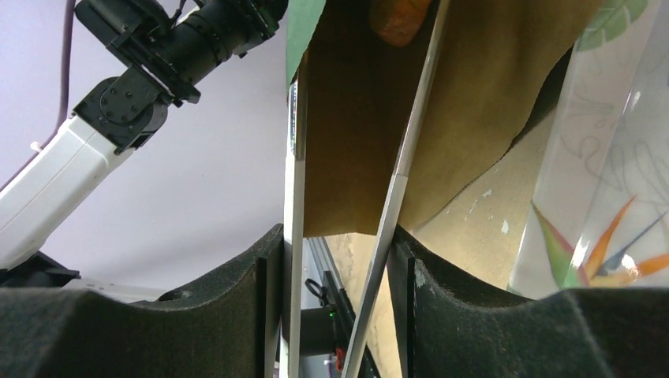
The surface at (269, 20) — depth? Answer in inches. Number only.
15.2
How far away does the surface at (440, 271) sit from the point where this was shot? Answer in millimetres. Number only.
91
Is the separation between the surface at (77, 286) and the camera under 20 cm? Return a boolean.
false
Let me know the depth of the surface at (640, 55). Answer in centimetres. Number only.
10.7
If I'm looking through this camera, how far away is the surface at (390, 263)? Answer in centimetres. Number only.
13.1
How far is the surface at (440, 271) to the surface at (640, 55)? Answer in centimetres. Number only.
9.6
